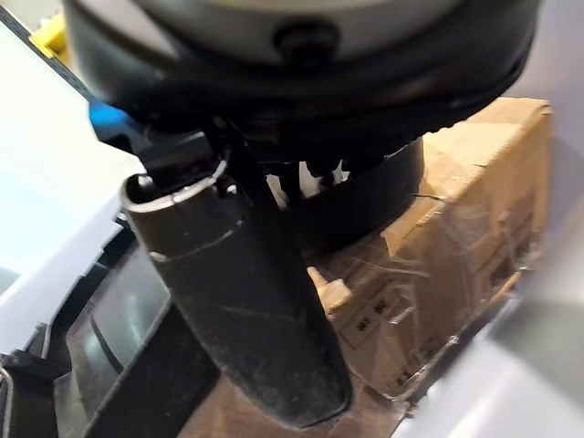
- Along the optical axis, what's the offset from the spot at pixel 209,337 to the spot at pixel 146,380 (centimeters)? Tell me briefly.
- 3.6 cm more distance.
- Along the optical axis, what's the offset from the spot at pixel 153,78 to the spot at pixel 556,395 (centimeters)? Tell me briefly.
- 10.0 cm more distance.
- Along the optical axis, what's the offset from the spot at pixel 108,140 to the spot at pixel 171,301 (centimeters)? Tell me briefly.
- 3.7 cm more distance.
- I want to know how far the spot at pixel 255,334 is from the camera. In centimeters, please. Tell me briefly.
- It's roughly 6.3 cm from the lens.
